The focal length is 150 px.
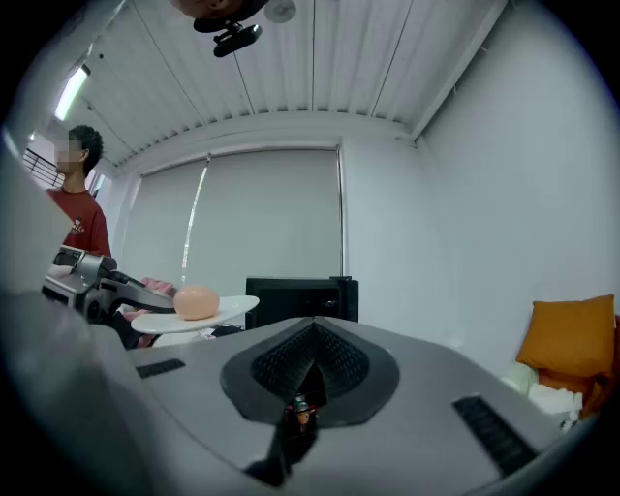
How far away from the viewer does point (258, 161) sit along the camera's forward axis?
1520 millimetres

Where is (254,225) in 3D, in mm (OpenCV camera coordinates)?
(-572, -203, 1389)

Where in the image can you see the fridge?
(302, 290)

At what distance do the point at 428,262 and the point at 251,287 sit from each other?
4.849ft

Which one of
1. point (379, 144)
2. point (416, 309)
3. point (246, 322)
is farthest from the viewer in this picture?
point (379, 144)

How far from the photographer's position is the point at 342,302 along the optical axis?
0.54m

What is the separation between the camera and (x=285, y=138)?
1.46 meters

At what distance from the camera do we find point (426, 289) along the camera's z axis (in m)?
1.12

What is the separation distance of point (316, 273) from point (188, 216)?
5.269 ft

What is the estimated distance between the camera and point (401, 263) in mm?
1160

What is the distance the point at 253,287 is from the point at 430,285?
1.49 m

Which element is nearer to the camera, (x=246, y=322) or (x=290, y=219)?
(x=246, y=322)

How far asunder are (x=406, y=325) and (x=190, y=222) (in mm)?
2459

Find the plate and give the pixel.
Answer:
(232, 307)

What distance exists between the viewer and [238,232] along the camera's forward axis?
137.7cm

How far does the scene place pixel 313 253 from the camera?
4.449 feet

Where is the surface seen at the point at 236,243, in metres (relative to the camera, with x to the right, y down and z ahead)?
(-0.745, -0.021, 1.360)

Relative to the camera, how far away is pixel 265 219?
140.0cm

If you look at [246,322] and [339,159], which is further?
[339,159]
